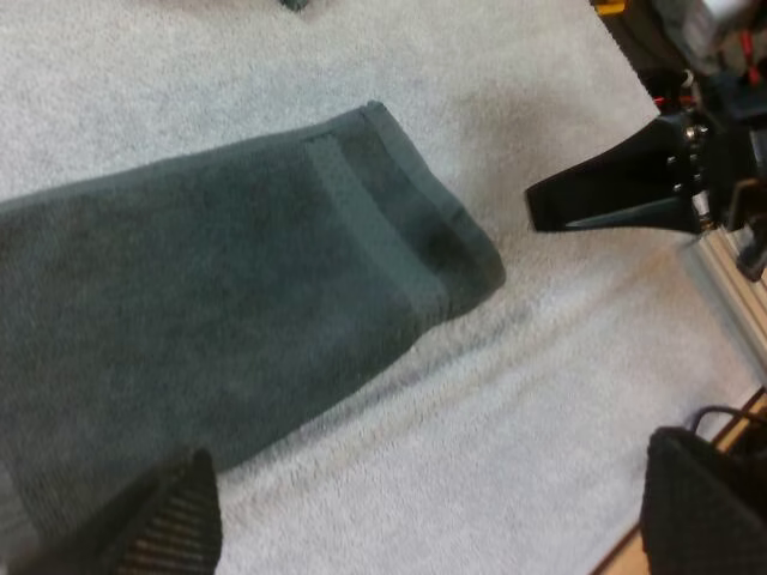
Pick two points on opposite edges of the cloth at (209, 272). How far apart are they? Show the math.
Real size ~ 15.5 cm
Opposite edges: (164, 161), (277, 438)
Apparent size = sqrt((277 - 164)**2 + (438 - 161)**2) = 299 px
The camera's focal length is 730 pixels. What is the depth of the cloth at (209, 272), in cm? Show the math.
Distance = focal length * real size / apparent size = 730 * 15.5 / 299 = 37.8 cm
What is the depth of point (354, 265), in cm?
41.1
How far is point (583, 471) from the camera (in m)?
0.453
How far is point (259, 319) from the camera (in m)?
0.364
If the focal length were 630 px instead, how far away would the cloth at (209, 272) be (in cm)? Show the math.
Distance = focal length * real size / apparent size = 630 * 15.5 / 299 = 32.7 cm
